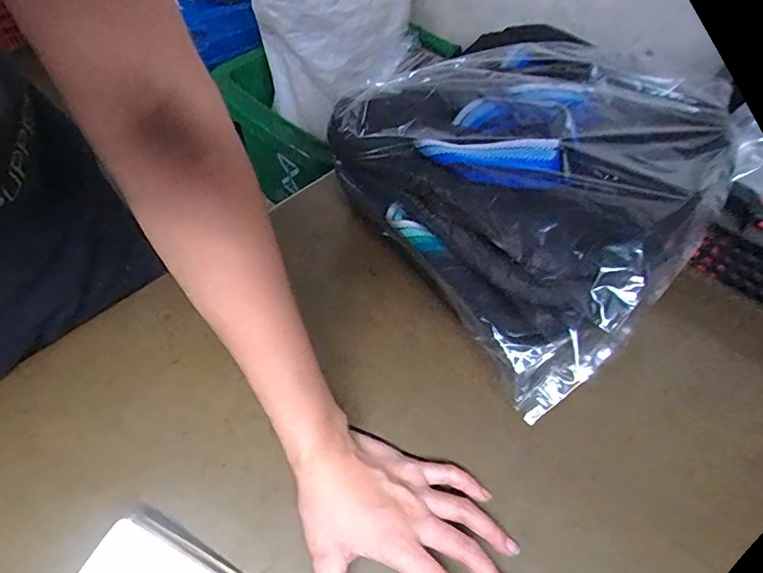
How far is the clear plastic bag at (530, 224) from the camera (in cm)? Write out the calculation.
Edges: (363, 90), (593, 376)
Real span ≈ 29.0 cm
Span in pixels = sqrt((593 - 363)^2 + (376 - 90)^2) = 367 px
Focal length ≈ 500 px
Distance from the camera = focal length * real span / span in pixels = 500 * 29.0 / 367 = 39.5 cm
